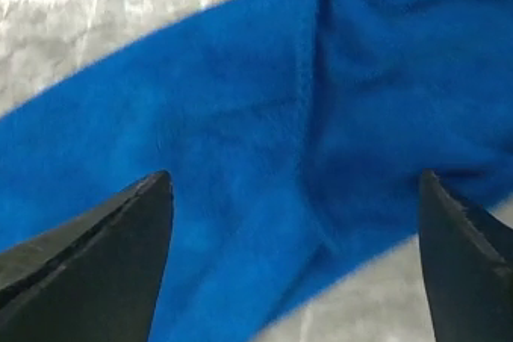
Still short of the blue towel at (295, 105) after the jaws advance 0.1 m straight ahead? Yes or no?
No
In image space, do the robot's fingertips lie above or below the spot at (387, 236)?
Above
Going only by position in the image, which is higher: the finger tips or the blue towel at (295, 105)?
The blue towel at (295, 105)
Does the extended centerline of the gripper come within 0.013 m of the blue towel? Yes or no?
No
